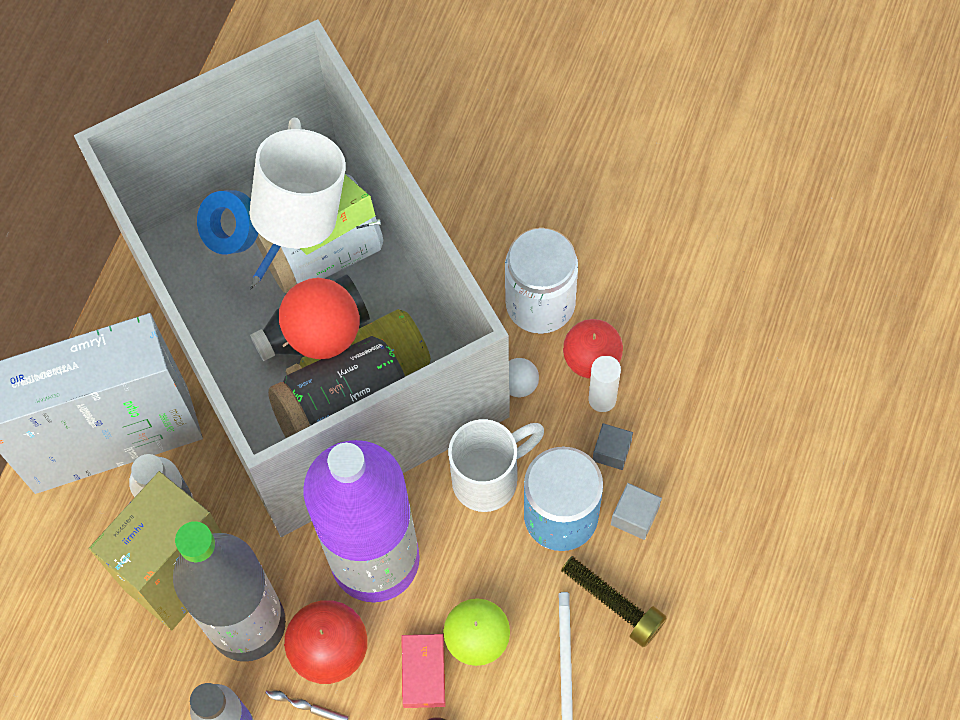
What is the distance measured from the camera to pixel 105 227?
9.489 ft

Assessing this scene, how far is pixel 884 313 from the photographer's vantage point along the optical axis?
181.9 cm

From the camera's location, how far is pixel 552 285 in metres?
1.714

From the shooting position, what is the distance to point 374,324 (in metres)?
1.759

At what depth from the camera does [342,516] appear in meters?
1.486

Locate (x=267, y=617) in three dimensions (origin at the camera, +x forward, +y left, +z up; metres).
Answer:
(1.617, 0.196, -0.237)

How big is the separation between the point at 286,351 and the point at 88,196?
1247 millimetres

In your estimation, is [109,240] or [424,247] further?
[109,240]

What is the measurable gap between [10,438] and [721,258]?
74.4cm

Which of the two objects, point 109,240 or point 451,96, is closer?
point 451,96

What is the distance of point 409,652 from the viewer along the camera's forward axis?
1677mm

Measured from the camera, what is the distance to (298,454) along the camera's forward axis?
1571 millimetres

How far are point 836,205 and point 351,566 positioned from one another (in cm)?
66.4

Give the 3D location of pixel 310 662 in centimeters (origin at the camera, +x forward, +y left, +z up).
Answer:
(163.4, 15.8, -28.1)

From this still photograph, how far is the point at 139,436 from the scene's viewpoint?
1.722 meters

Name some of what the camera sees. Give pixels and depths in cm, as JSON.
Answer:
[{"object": "bottle", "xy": [227, 593], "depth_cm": 150.9}, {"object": "bolt", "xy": [617, 603], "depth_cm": 168.7}]

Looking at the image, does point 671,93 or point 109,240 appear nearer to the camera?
point 671,93

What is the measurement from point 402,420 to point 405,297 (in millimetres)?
235
